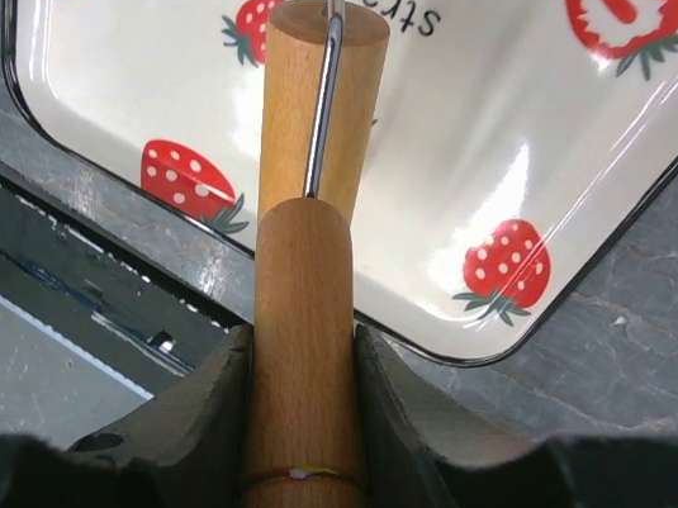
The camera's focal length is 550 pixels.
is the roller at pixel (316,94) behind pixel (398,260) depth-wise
No.

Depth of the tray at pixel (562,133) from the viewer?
26.3 centimeters.

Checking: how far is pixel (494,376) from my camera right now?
34.2 centimeters.

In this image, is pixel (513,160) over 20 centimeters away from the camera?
Yes.

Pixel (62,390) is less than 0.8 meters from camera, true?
Yes.

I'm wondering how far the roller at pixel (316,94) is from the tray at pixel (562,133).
14.2 centimeters.

